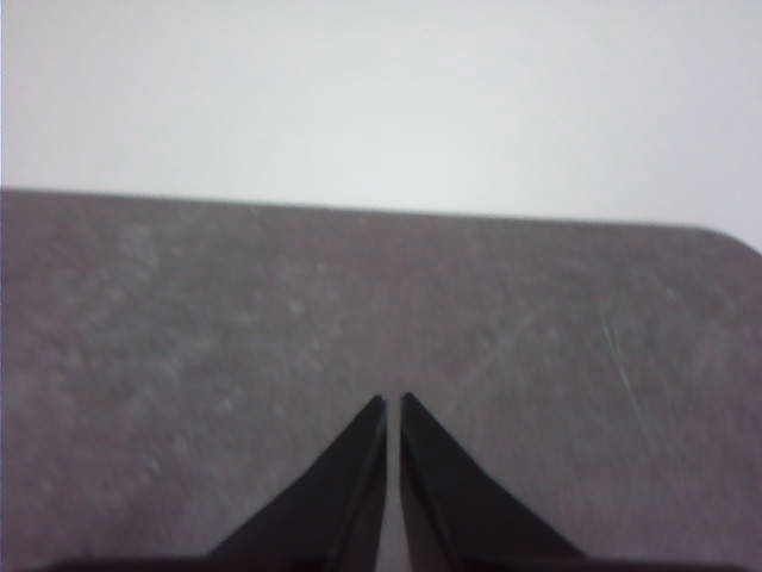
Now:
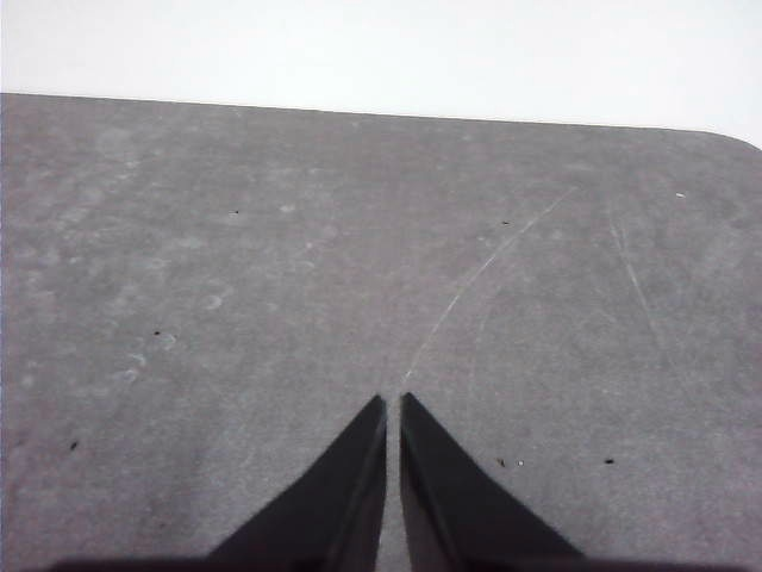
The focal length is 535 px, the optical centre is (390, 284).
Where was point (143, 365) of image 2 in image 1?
[155, 469]
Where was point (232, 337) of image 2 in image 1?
[241, 441]
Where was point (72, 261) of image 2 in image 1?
[93, 362]
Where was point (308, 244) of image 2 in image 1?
[316, 343]
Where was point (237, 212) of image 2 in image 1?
[249, 311]
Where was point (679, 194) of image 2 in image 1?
[669, 293]
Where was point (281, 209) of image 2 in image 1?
[291, 307]
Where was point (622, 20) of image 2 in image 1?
[608, 129]
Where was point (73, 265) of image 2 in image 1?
[94, 366]
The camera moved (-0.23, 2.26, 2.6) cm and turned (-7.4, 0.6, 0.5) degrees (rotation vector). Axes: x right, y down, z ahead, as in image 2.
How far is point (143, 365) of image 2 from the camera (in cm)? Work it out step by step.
Same point in image 1: (155, 469)
Lens distortion: small
Without the rotation = (155, 469) rotated by (7.4, -0.6, -0.5) degrees = (158, 397)
Disparity in y = 397 - 365 = 32 px
Pixels from centre = 397 - 284 = 113 px
Depth = (focal length × move down - pixels from centre × move ahead) / disparity = (535 × 2.26 - 113 × 2.6) / 32 = (1209.1 - 293.8) / 32 = 915.3 / 32 = 28.6 cm
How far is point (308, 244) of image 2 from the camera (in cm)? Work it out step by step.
Same point in image 1: (316, 343)
Lens distortion: small
Without the rotation = (316, 343) rotated by (7.4, -0.6, -0.5) degrees = (311, 274)
Disparity in y = 274 - 244 = 30 px
Pixels from centre = 274 - 284 = -10 px
Depth = (focal length × move down - pixels from centre × move ahead) / disparity = (535 × 2.26 - (-10) × 2.6) / 30 = (1209.1 - (-26)) / 30 = 1235.1 / 30 = 41.2 cm
